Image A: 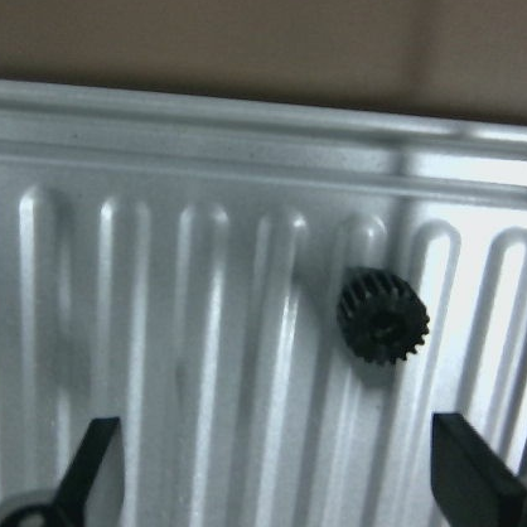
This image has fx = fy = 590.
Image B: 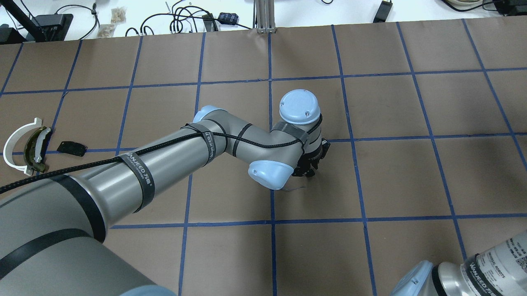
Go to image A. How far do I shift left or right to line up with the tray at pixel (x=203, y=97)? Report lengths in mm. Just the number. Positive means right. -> -19
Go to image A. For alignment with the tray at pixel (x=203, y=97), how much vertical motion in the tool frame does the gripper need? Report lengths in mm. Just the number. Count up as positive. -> 90
